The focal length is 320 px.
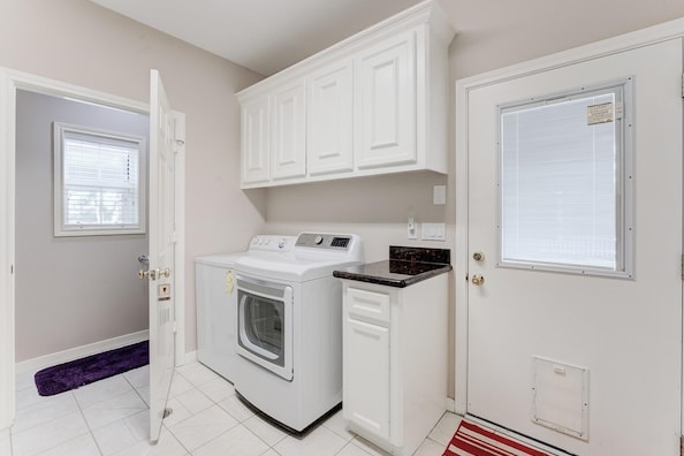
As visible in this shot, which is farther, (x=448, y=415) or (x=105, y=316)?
(x=105, y=316)

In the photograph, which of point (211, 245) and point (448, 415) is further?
point (211, 245)

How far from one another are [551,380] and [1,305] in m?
3.00

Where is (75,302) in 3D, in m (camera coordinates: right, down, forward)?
(-2.33, 0.65, 2.85)

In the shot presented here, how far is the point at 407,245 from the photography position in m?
2.13

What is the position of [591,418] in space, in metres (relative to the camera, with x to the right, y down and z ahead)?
(1.21, 0.92, 1.51)

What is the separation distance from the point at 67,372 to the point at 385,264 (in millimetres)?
2605

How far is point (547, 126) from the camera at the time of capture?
5.21 ft

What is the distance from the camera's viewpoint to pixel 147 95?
2359 millimetres

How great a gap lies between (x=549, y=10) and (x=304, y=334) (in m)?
2.14

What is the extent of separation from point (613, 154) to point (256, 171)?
2407 millimetres

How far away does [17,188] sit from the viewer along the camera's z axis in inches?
102

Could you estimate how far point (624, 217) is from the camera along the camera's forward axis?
140 centimetres

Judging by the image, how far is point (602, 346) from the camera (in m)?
1.47

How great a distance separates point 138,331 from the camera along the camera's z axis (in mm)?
3237

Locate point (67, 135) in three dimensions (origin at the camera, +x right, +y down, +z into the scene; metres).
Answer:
(-2.37, -0.81, 2.80)

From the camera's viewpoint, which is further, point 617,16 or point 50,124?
point 50,124

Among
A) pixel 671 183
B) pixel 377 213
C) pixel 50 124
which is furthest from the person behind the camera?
pixel 50 124

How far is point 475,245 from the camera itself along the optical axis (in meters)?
1.84

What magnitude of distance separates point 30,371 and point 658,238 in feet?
13.6

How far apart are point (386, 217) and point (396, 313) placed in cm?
87

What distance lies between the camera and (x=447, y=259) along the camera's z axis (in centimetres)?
194

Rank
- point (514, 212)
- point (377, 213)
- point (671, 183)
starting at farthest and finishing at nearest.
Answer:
1. point (377, 213)
2. point (514, 212)
3. point (671, 183)
